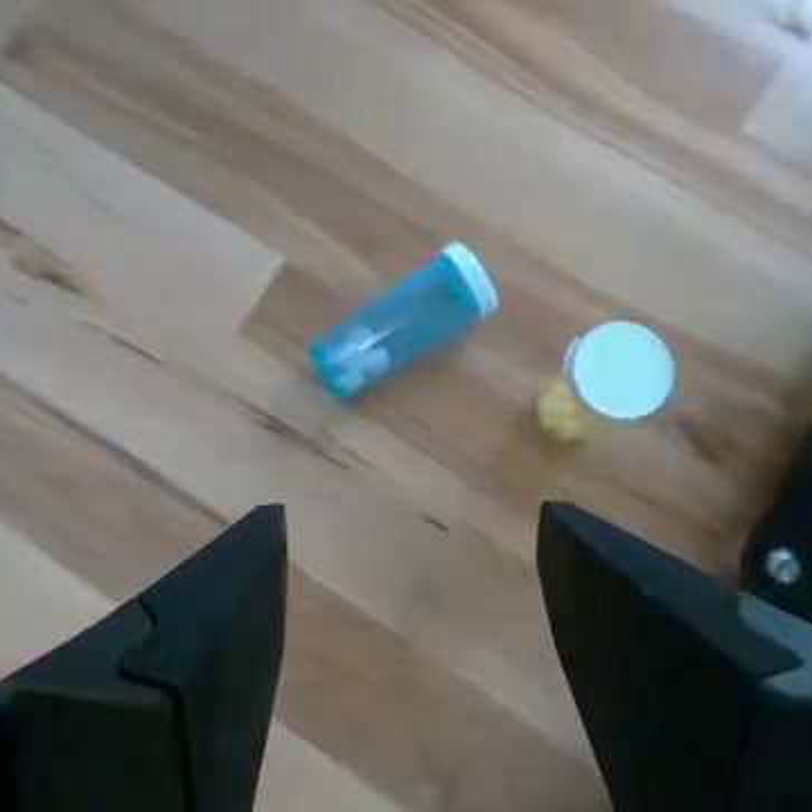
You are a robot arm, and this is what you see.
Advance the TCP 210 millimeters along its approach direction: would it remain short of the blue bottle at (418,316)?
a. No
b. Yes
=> a
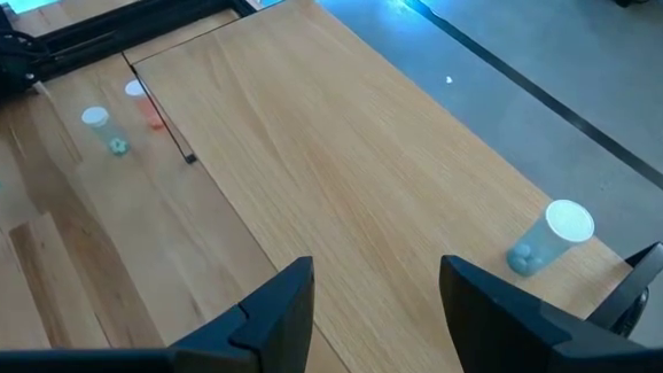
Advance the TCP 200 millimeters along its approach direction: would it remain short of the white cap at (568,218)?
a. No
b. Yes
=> a
